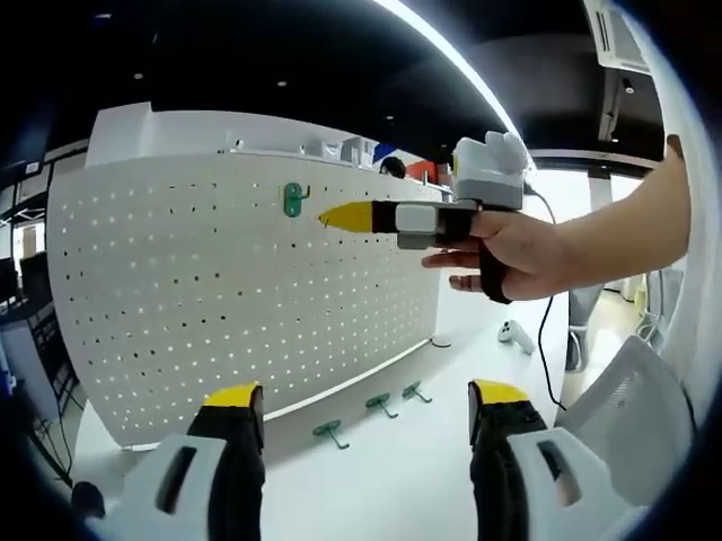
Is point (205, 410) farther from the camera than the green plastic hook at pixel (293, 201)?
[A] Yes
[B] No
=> B
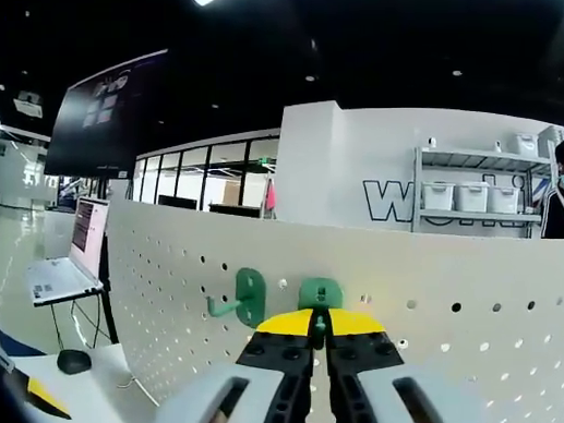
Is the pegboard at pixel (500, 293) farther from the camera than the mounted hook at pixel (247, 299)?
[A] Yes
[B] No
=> B
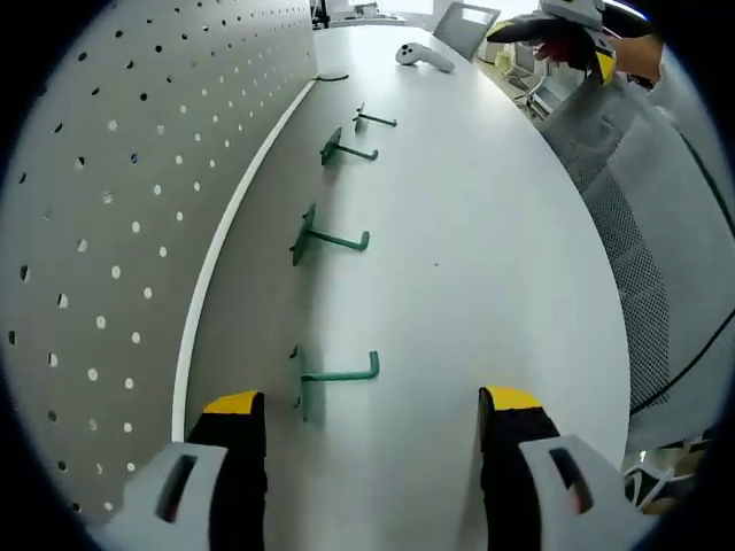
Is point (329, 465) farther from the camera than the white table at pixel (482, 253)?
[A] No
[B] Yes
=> A
